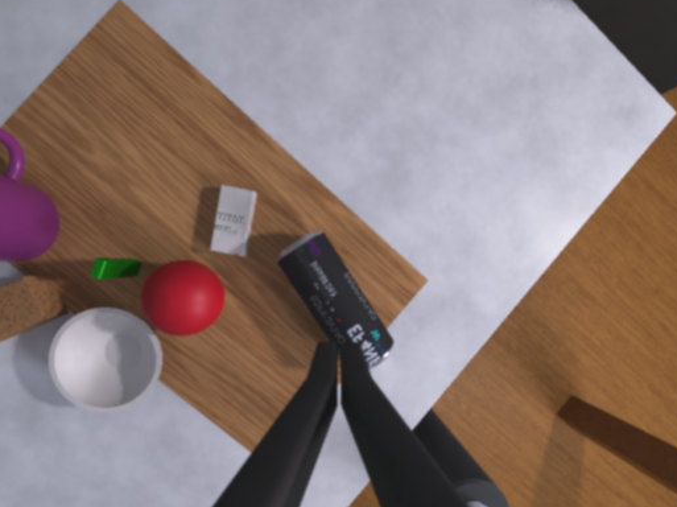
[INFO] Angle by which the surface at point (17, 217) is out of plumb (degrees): 1
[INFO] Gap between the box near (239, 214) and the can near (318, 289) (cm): 3.5
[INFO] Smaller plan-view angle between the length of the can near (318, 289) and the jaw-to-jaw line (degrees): 57
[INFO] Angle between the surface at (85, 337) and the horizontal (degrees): 43
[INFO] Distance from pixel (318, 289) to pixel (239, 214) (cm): 11.0
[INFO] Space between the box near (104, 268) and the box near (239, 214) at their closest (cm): 6.9
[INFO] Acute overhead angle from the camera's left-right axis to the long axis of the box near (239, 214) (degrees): 80
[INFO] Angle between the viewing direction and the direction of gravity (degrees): 6
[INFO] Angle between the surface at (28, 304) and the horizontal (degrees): 1
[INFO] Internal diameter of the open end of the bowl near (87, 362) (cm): 8.7
